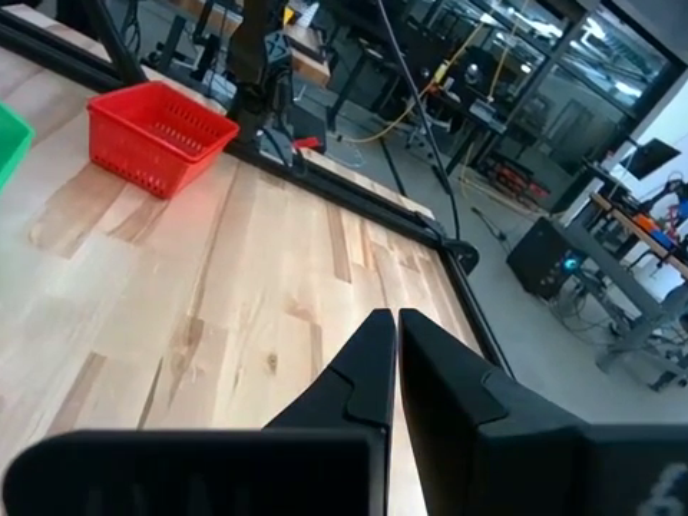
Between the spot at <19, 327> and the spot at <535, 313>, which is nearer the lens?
the spot at <19, 327>

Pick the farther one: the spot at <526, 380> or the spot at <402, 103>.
the spot at <402, 103>

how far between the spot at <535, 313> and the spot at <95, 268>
10.7 ft

